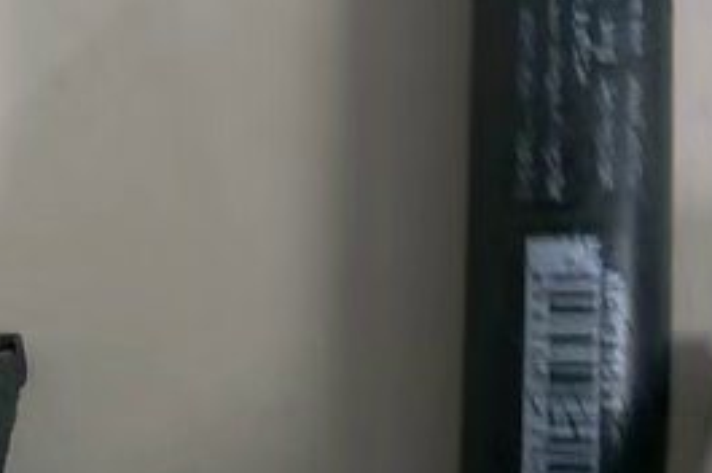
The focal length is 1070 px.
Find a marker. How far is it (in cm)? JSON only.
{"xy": [568, 154], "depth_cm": 9.0}
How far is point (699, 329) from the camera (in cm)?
10.3
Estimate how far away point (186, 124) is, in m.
0.10
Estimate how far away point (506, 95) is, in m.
0.09
